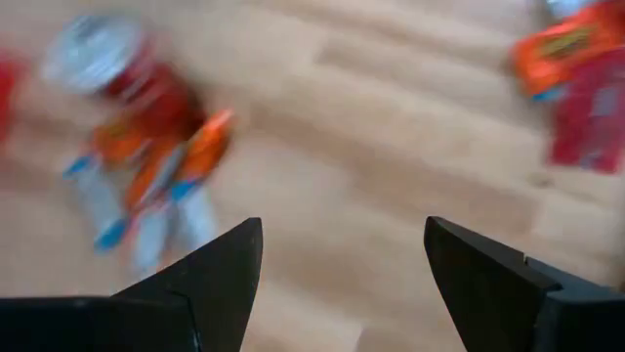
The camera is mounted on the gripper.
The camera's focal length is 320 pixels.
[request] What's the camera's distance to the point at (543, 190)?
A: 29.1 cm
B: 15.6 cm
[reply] A
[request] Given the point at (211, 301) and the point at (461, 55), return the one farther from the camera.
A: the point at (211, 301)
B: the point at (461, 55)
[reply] B
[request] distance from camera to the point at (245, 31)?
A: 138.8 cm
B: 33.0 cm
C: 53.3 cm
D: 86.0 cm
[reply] B
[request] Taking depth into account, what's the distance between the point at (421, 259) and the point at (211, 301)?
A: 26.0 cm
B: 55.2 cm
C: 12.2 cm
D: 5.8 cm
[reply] A
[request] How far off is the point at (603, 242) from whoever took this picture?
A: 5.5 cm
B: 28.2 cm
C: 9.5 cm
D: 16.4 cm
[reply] B
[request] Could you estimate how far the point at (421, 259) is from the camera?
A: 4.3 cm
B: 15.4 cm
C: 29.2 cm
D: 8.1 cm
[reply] C
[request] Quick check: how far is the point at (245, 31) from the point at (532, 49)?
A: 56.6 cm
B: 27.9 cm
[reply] B
